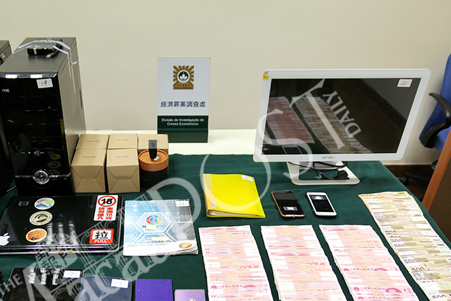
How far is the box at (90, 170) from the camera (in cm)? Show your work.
Edge pixels: (88, 148), (88, 192)
True size across the line of sight ~ 15.0 cm
Size in pixels = 192 - 148 = 44 px
Focal length ~ 410 px
Depth = focal length * true size / size in pixels = 410 * 15.0 / 44 = 139.8 cm
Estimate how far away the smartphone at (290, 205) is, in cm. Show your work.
Edge pixels: (271, 192), (304, 216)
True size across the line of sight ~ 13.2 cm
Size in pixels = sqrt((304 - 271)**2 + (216 - 192)**2) = 41 px
Depth = focal length * true size / size in pixels = 410 * 13.2 / 41 = 132.0 cm
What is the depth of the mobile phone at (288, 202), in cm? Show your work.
Edge pixels: (271, 192), (304, 216)
True size across the line of sight ~ 13.2 cm
Size in pixels = sqrt((304 - 271)**2 + (216 - 192)**2) = 41 px
Depth = focal length * true size / size in pixels = 410 * 13.2 / 41 = 132.0 cm
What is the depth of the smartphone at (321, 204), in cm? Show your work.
Edge pixels: (306, 193), (335, 216)
True size across the line of sight ~ 12.2 cm
Size in pixels = sqrt((335 - 306)**2 + (216 - 193)**2) = 37 px
Depth = focal length * true size / size in pixels = 410 * 12.2 / 37 = 135.2 cm
